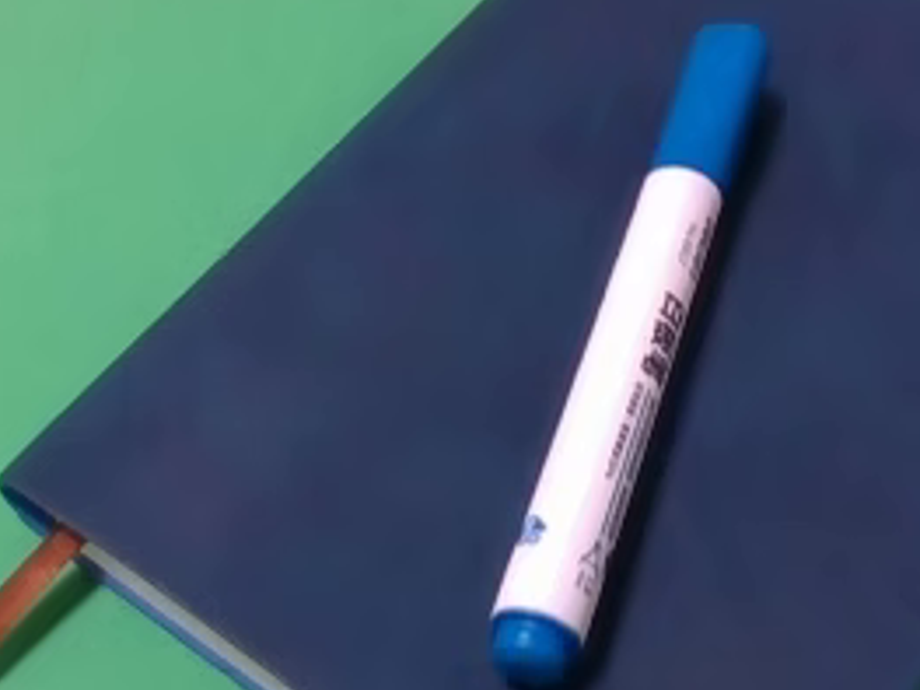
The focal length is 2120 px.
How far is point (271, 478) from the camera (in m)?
0.39
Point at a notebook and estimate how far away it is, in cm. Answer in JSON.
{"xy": [904, 355], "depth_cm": 40.2}
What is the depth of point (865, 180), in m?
0.42
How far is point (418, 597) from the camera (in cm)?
37.5
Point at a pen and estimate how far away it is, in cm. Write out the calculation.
Position in the image: (634, 348)
Opposite edges: (588, 341), (674, 370)
Span in pixels = √((674 − 588)² + (370 − 341)²) = 91 px
Actual span ≈ 1.7 cm
Depth = focal length × actual span ÷ span in pixels = 2120 × 1.7 ÷ 91 = 39.6 cm
